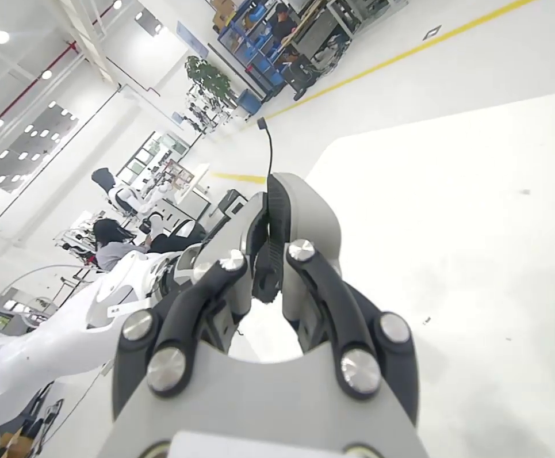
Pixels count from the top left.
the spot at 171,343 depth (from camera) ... 0.07 meters.
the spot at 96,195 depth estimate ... 5.92 meters.
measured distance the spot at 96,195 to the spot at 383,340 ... 7.37 meters.
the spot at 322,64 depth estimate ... 3.59 meters.
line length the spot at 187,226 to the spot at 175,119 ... 4.46 meters.
